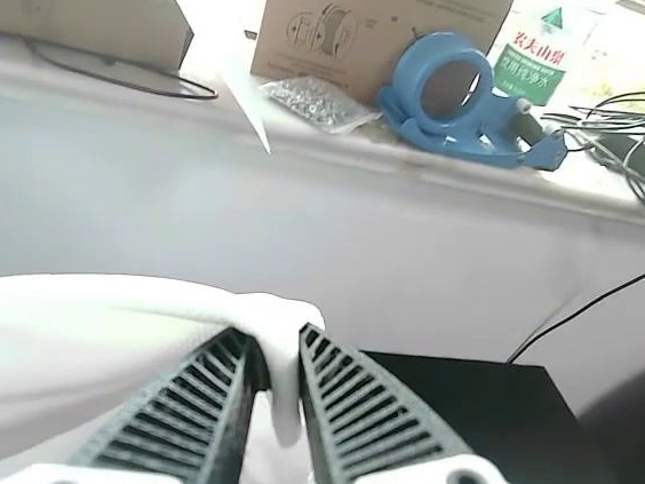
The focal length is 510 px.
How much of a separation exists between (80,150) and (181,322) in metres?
0.313

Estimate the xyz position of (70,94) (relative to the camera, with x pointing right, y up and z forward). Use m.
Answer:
(-0.174, 0.102, 0.357)

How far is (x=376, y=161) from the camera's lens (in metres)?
0.418

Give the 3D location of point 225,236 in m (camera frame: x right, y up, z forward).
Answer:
(-0.087, 0.005, 0.461)

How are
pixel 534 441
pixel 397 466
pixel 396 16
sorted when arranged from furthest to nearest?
pixel 534 441 > pixel 396 16 > pixel 397 466

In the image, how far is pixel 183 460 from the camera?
3.35 inches

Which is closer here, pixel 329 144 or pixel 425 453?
pixel 425 453

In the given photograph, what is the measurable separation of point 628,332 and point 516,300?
0.547 feet

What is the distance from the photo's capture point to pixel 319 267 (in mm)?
496

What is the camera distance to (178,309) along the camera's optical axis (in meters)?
0.130

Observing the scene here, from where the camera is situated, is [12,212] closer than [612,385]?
Yes

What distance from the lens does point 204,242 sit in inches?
18.22

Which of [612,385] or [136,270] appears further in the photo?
[612,385]

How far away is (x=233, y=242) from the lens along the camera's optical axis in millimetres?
466

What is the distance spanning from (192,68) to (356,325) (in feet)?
1.004

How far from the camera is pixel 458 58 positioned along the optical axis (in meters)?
0.401

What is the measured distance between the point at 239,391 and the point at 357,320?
0.450 metres

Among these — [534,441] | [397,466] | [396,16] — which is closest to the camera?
[397,466]

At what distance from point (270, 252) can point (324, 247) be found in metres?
0.050

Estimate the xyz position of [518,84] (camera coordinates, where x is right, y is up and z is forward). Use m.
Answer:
(0.175, 0.141, 0.465)

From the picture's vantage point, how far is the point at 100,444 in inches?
3.34

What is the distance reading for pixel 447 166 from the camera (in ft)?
1.403

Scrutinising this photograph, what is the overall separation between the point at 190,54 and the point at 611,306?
1.659 feet
